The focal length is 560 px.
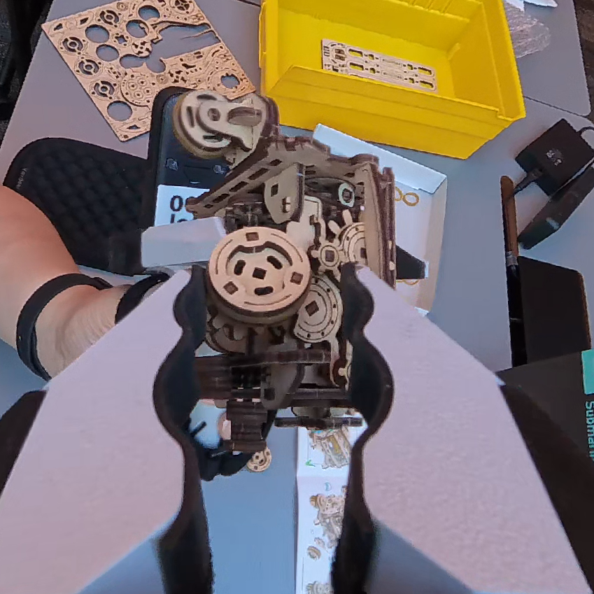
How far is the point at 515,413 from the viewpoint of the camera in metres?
0.089

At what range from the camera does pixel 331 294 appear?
16.4cm

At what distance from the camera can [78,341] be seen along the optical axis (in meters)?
0.282

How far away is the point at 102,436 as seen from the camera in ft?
0.272

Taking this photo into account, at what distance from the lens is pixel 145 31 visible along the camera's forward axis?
26.11 inches

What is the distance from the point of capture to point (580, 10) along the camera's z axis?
2385 millimetres

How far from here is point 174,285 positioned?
0.400 ft

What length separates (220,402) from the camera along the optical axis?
0.847ft

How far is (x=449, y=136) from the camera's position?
69.8cm

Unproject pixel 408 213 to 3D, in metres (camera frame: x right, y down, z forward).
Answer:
(0.132, -0.097, 0.683)
